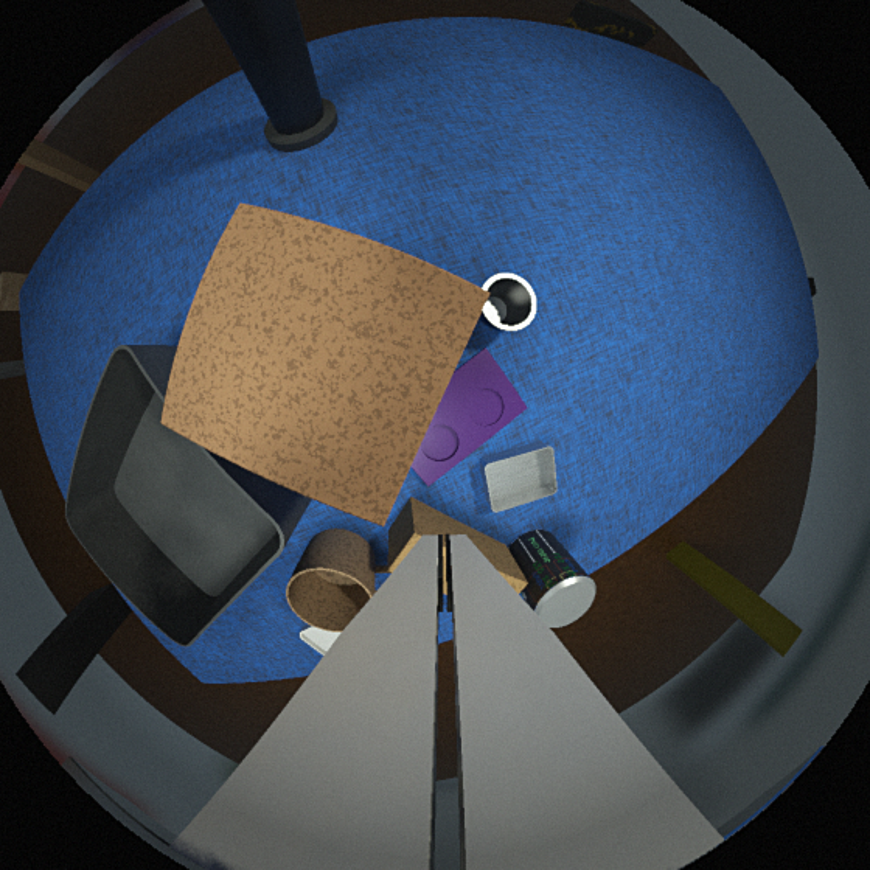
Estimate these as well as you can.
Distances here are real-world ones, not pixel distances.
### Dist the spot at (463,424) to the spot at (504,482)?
around 0.09m

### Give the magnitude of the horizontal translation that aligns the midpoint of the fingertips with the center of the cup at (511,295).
around 0.15m

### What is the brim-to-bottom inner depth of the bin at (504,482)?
around 0.02m

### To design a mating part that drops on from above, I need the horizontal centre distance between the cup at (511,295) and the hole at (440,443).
around 0.15m

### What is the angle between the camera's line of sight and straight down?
around 14 degrees

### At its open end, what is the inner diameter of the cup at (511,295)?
around 0.05m

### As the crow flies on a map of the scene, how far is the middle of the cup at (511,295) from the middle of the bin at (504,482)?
around 0.18m

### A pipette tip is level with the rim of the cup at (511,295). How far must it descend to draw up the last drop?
around 0.05m

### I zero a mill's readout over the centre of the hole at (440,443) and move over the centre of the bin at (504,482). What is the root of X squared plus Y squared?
around 0.10m

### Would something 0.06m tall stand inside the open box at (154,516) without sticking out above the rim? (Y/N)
Y

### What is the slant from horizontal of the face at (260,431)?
around 0 degrees

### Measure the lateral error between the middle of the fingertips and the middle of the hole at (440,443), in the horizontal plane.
around 0.03m

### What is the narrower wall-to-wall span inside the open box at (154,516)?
around 0.23m

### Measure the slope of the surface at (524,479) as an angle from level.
around 0 degrees

